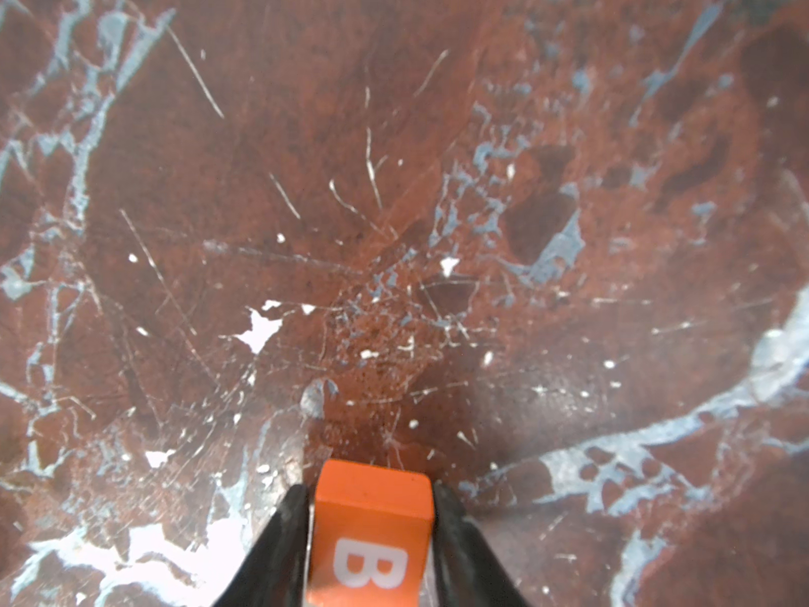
Q1. side-to-side offset of the orange-red cube near (373, 530) from fingertips
Measure in millimeters. A rough figure will do. Use a full sentence.
A1. The left/right displacement of the orange-red cube near (373, 530) relative to the tool tip is 3 mm to the right.

